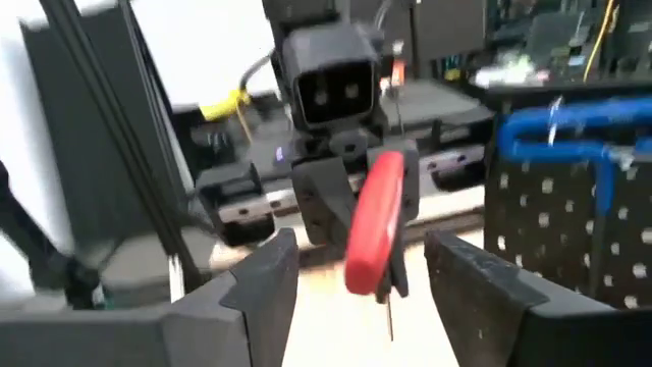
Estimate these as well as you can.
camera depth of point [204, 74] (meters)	2.7
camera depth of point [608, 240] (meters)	0.2
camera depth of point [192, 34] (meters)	2.5
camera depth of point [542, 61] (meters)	2.2
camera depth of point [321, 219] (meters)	0.2
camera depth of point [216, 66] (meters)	2.7
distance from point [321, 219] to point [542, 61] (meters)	2.6
